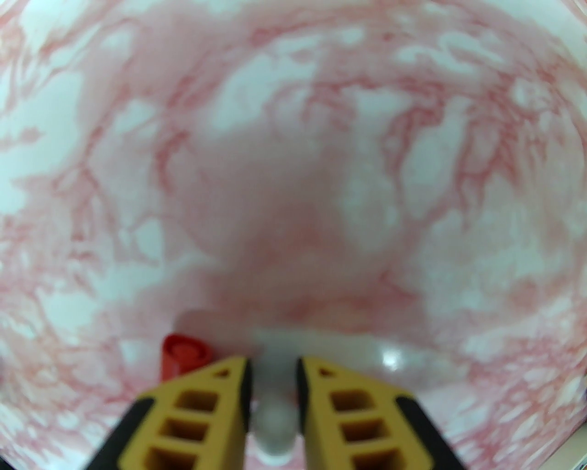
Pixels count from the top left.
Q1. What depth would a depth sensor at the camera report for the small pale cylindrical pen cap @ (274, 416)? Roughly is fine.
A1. The camera is 10 centimetres from the small pale cylindrical pen cap @ (274, 416).

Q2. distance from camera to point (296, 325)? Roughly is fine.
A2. It's about 9 centimetres away.

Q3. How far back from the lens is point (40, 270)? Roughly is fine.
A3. Roughly 10 centimetres.

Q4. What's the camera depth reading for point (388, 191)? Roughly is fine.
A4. Roughly 9 centimetres from the viewpoint.

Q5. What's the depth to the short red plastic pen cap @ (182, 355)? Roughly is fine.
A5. 9 centimetres or so.

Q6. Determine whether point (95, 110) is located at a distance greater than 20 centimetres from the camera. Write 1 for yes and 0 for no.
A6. 0

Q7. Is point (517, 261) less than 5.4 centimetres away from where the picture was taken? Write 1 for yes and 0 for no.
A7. 0

